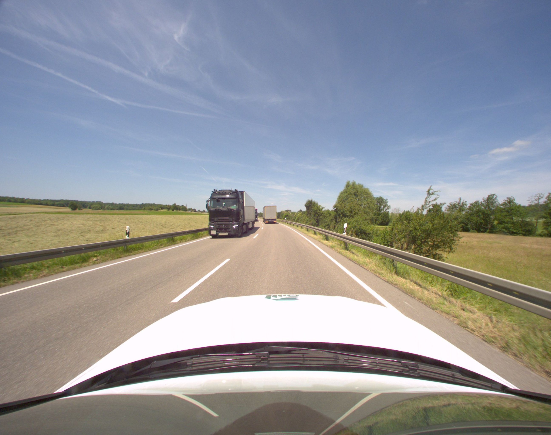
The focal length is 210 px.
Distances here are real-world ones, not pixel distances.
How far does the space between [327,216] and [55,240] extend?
112ft

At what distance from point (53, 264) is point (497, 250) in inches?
1571

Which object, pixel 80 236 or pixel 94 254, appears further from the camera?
pixel 80 236

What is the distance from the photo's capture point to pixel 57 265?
772cm

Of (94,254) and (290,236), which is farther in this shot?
(290,236)

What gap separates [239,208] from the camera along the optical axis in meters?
17.2

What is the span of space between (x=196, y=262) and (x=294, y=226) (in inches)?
936

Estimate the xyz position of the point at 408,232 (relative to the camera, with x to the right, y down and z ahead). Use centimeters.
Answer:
(676, 84, 1083)

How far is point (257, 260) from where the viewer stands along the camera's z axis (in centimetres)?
751

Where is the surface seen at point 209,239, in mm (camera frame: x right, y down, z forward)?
(-5281, 1707, 15630)

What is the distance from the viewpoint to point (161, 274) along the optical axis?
579 cm

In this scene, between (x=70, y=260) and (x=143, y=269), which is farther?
(x=70, y=260)

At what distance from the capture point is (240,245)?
38.2ft

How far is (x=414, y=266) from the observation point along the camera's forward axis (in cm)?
463

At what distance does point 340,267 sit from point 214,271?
371 cm

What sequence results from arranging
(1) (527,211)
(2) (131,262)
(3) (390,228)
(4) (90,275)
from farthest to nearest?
(1) (527,211)
(3) (390,228)
(2) (131,262)
(4) (90,275)

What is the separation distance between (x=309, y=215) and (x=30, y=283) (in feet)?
124

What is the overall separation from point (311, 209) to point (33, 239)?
3867cm

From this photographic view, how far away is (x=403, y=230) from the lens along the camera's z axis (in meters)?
11.2

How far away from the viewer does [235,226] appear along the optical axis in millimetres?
16964

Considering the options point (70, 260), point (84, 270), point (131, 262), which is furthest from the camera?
point (70, 260)

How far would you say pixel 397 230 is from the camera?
11.6 m

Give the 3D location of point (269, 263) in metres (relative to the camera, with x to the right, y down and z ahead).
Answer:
(-0.34, 1.56, 6.92)
